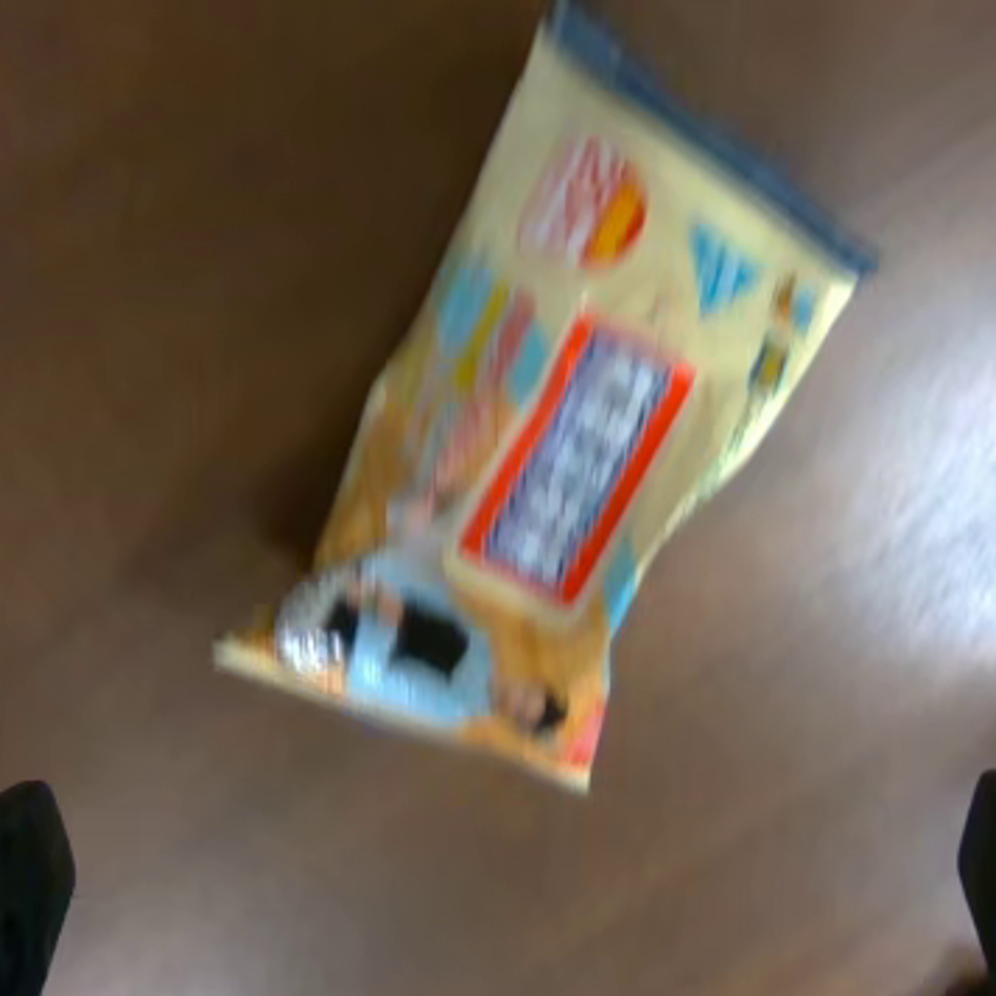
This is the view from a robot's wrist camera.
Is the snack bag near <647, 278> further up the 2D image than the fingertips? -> yes
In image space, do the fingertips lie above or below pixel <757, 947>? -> above
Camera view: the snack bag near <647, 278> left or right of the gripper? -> right
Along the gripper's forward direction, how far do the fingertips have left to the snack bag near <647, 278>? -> 21 centimeters
